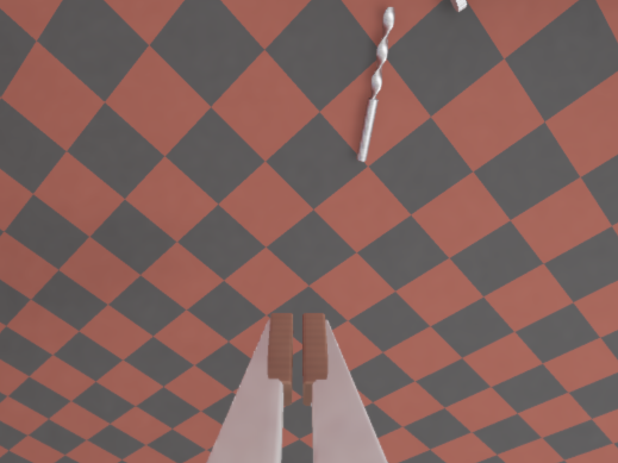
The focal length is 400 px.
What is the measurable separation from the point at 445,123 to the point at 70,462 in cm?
36.7

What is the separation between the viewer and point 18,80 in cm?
16.2

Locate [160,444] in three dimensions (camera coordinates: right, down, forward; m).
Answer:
(-0.111, 0.159, 0.292)

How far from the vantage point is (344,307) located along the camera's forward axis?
0.219 metres

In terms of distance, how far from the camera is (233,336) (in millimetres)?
233

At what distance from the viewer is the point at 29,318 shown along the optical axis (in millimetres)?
231

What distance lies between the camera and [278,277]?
8.26 inches

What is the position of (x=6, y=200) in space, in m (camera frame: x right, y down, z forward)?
(-0.151, -0.015, 0.191)

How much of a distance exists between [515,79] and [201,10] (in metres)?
0.123

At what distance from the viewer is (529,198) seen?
0.599 ft

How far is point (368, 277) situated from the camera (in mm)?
208

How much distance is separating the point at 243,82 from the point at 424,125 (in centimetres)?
7.7

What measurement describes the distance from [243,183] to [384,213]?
2.66 inches

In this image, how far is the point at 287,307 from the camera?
22.0 cm

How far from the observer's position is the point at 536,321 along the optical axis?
0.219m

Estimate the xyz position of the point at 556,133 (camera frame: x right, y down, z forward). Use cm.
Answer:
(10.2, -4.0, 16.8)
